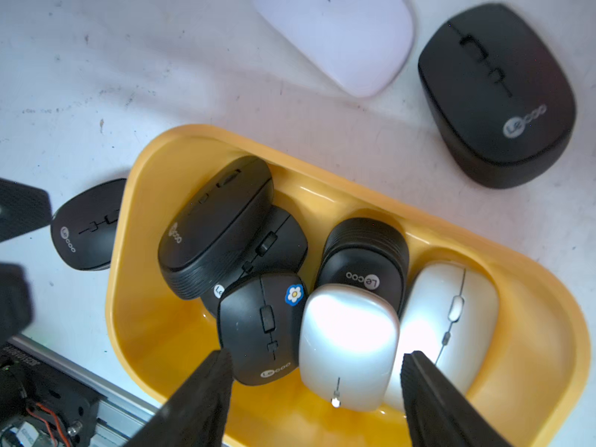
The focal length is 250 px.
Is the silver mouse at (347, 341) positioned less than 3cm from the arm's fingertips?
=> no
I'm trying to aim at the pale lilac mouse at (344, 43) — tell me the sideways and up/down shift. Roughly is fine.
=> right 1cm; up 11cm
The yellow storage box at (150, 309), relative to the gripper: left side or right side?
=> left
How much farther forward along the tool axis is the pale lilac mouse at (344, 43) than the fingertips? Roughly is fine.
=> 14cm
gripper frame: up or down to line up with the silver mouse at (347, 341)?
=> down
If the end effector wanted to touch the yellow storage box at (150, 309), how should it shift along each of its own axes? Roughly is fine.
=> left 13cm; down 4cm; forward 7cm
